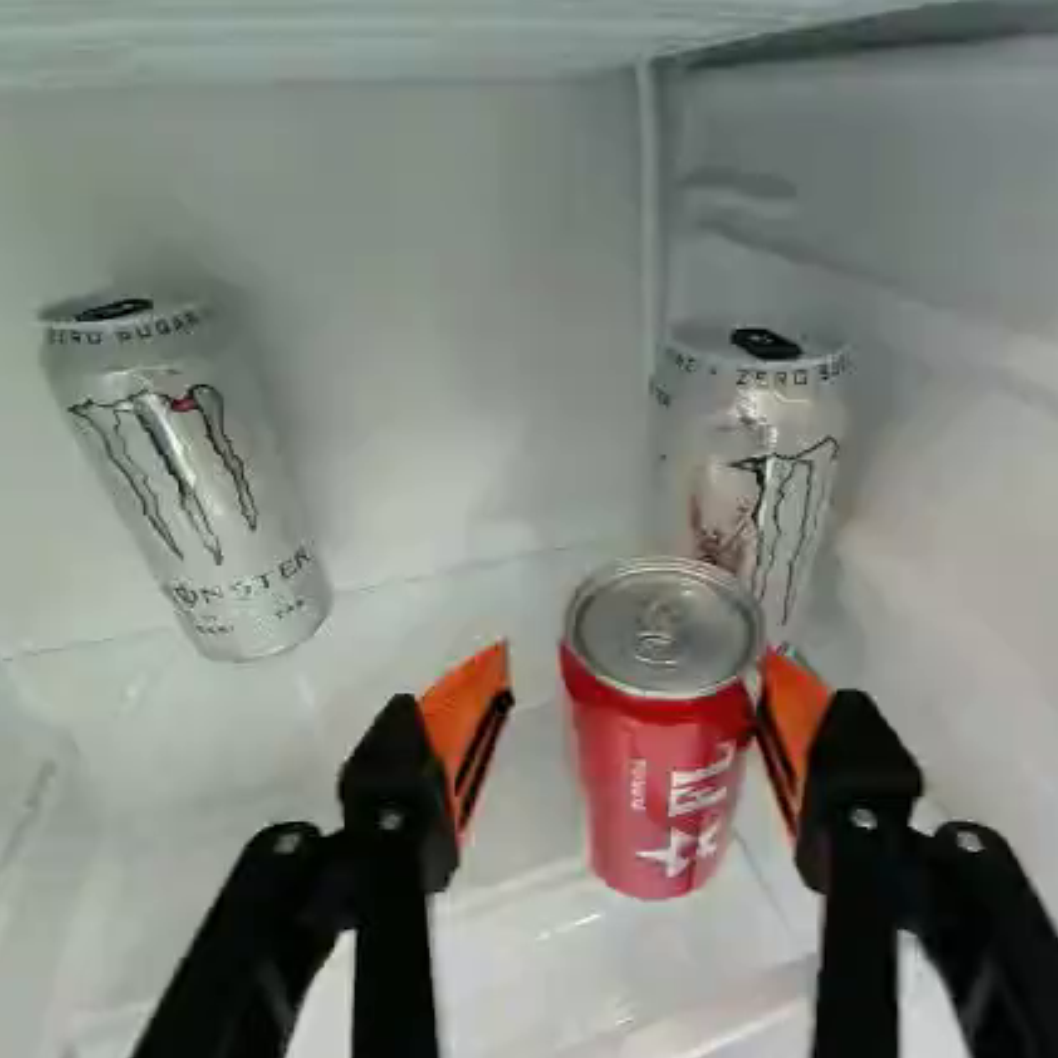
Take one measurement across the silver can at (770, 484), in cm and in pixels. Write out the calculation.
Actual span ≈ 5.7 cm
Endpoints: (656, 470), (833, 492)
Span in the image = sqrt((833 - 656)^2 + (492 - 470)^2) = 178 px
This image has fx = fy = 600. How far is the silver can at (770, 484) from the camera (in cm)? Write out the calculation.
Distance = focal length * actual span / span in the image = 600 * 5.7 / 178 = 19.2 cm
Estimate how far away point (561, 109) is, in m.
0.27
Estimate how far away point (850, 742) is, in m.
0.13
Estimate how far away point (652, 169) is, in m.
0.29
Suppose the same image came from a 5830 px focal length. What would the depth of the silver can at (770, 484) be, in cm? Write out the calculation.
Distance = focal length * actual span / span in the image = 5830 * 5.7 / 178 = 186.7 cm
